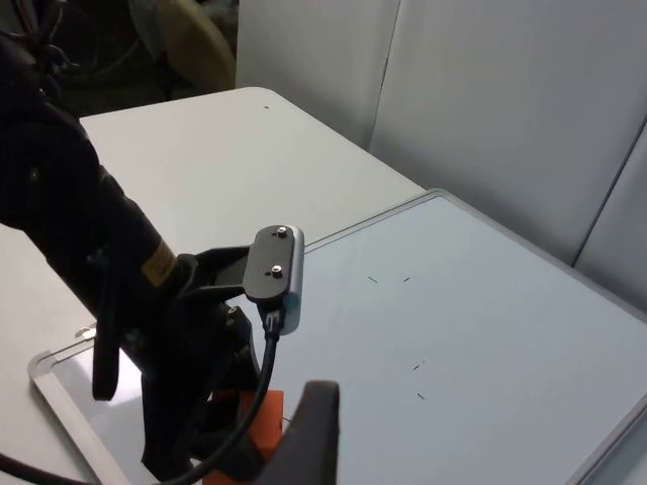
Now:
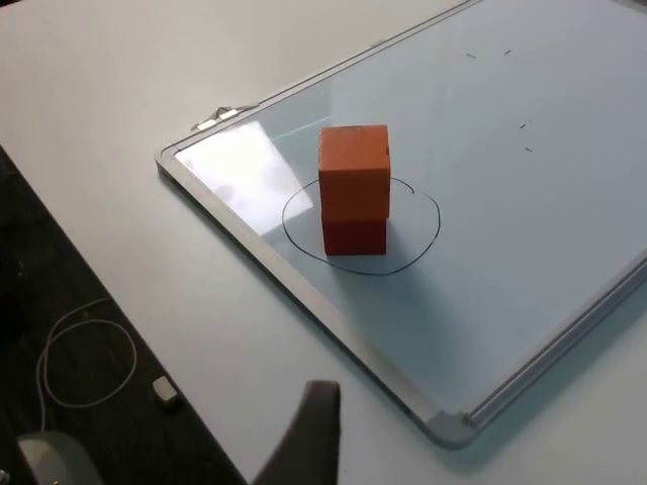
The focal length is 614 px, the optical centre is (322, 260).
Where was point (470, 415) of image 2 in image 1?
out of view
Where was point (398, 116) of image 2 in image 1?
[298, 340]
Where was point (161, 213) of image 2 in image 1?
[22, 442]
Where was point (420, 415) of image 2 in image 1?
out of view
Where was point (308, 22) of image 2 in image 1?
[220, 217]
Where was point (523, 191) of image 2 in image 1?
[413, 446]
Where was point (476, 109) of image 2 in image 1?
[374, 340]
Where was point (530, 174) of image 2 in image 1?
[421, 425]
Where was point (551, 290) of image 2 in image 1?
out of view
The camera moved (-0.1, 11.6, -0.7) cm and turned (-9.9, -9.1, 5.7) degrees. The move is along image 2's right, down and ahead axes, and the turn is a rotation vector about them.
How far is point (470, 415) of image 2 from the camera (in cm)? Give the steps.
In image 1: out of view, so can't triangulate
Depth by eye ≈ 40.8 cm
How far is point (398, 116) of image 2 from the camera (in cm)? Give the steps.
In image 1: (298, 340)
Lens distortion: small
With the camera's turn undone = (298, 340) rotated by (9.9, 9.1, -5.7) degrees = (399, 231)
Shift in y = 231 − 116 = 115 px
Pixels from centre = 231 − 260 = -29 px
Depth = (focal length × move down − pixels from centre × move ahead) / shift = (614 × 11.6 − (-29) × (-0.7)) / 115 = (7122.4 − 20.3) / 115 = 7102.1 / 115 = 61.8 cm
